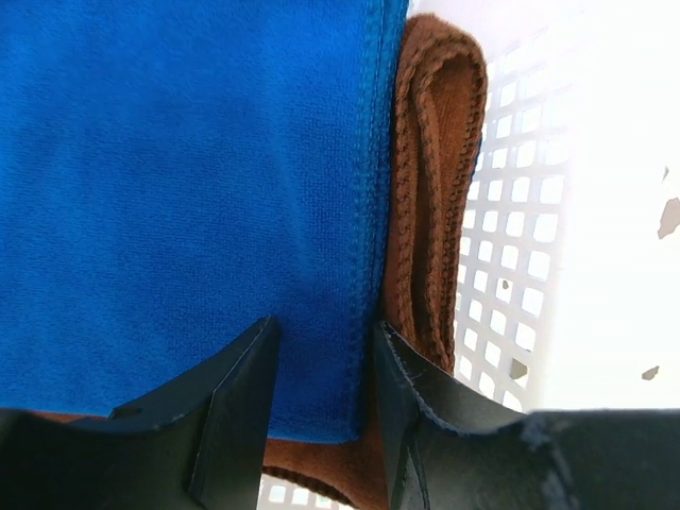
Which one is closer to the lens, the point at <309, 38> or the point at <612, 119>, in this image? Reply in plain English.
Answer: The point at <309, 38>.
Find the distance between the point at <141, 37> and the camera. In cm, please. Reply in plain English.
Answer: Somewhere near 13.3 centimetres.
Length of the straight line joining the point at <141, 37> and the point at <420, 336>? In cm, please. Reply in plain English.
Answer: That's roughly 13.4 centimetres.
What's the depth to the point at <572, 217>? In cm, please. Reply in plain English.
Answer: I'd estimate 19.8 centimetres.
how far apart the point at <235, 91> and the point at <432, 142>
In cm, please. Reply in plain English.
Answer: Roughly 6.6 centimetres.
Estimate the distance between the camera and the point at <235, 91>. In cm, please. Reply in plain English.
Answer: 13.4 centimetres from the camera.
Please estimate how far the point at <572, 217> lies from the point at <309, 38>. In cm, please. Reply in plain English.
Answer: Straight line: 14.8 centimetres.
